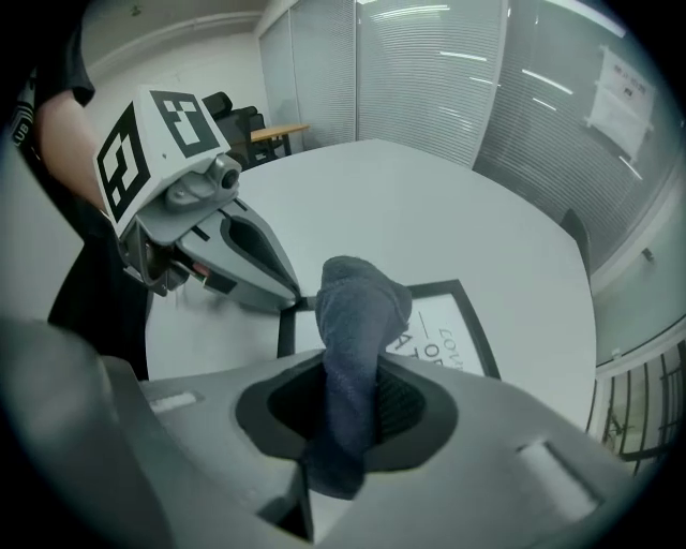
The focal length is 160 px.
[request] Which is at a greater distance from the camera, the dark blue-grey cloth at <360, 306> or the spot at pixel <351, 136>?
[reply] the spot at pixel <351, 136>
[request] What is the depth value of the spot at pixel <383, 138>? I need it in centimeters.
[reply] 117.5 cm
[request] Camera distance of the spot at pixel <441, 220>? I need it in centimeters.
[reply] 26.2 cm
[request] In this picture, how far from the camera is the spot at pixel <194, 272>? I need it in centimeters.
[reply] 9.7 cm
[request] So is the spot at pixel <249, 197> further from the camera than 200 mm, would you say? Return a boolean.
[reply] true
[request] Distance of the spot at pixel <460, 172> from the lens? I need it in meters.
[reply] 0.445 m
